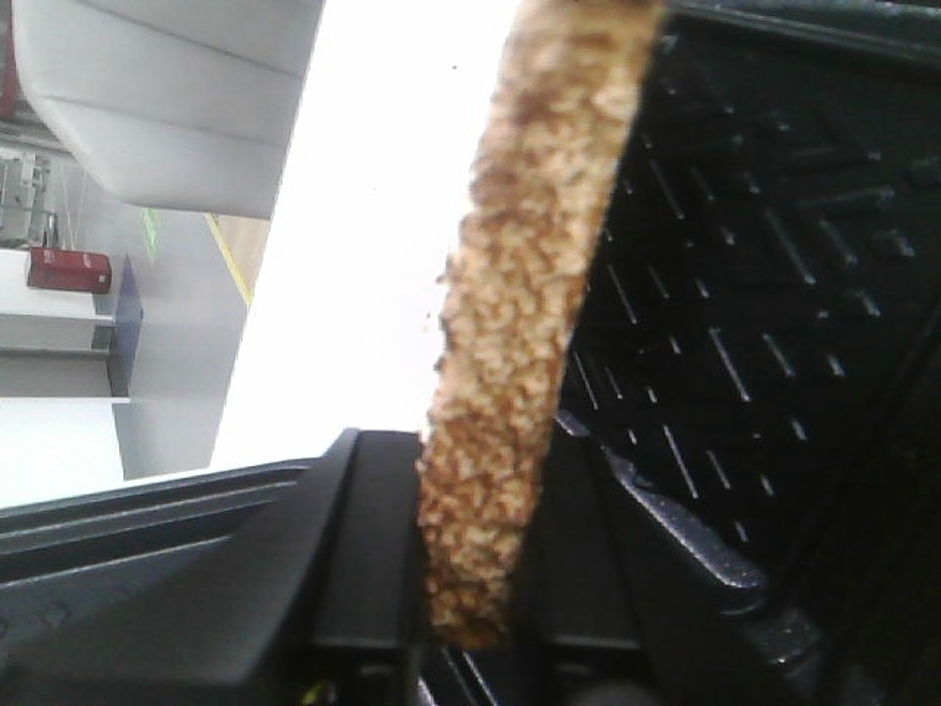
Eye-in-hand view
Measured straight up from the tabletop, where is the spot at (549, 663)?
about 13 centimeters
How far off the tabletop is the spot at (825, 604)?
about 5 centimeters
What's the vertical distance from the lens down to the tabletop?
about 17 centimeters
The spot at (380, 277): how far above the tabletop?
about 0 centimeters
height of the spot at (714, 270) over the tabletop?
about 5 centimeters
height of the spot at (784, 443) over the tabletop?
about 5 centimeters
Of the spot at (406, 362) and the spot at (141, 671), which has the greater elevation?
the spot at (141, 671)
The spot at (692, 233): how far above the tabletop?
about 5 centimeters
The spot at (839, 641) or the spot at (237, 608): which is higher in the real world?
the spot at (237, 608)
